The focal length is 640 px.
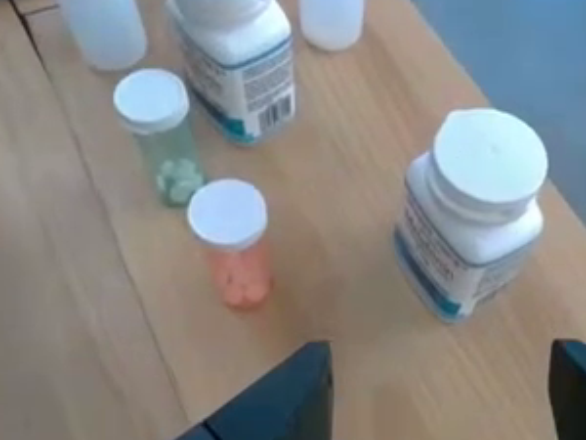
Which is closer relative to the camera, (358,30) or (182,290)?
(182,290)

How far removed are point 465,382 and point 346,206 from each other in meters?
0.10

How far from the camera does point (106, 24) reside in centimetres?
31.6

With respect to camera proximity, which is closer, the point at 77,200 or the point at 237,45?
the point at 237,45

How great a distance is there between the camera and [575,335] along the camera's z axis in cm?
25.9

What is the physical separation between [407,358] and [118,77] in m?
0.20

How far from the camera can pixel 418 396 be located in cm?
24.8

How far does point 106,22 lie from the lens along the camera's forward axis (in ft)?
1.03

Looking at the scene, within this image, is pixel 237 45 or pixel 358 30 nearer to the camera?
pixel 237 45

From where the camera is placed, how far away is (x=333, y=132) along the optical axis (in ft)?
1.04

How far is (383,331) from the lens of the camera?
0.26 m

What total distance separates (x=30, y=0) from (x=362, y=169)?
410mm

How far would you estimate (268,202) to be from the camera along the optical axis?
0.30 metres

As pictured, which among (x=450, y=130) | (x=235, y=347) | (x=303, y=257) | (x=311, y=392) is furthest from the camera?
(x=303, y=257)

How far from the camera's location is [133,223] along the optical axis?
293 millimetres

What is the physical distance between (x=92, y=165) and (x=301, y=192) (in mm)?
97

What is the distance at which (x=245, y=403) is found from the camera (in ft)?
0.26

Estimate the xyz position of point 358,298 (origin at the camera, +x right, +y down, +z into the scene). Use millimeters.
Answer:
(29, 34, 271)

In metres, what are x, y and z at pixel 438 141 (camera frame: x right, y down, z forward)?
(0.049, -0.026, 0.208)

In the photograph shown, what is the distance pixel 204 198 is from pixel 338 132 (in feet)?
0.37

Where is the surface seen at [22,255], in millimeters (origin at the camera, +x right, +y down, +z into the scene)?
(-179, 25, 455)

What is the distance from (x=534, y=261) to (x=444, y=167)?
4.11 inches

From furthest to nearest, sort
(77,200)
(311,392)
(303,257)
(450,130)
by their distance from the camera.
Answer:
(77,200)
(303,257)
(450,130)
(311,392)
